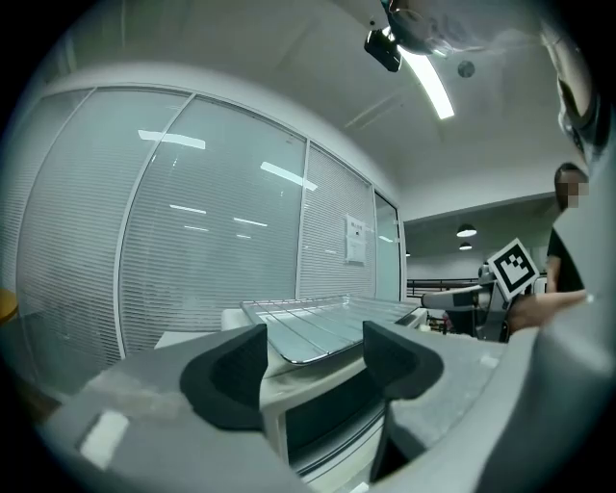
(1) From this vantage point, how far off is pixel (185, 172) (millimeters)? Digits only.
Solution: 622
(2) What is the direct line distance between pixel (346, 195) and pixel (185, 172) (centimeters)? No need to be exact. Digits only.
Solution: 136
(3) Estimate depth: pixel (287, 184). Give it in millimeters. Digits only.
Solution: 1021
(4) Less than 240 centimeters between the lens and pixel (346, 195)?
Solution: Yep
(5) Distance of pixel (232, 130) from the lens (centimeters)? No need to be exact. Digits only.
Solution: 79
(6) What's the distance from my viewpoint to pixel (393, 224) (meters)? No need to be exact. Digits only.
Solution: 2.14
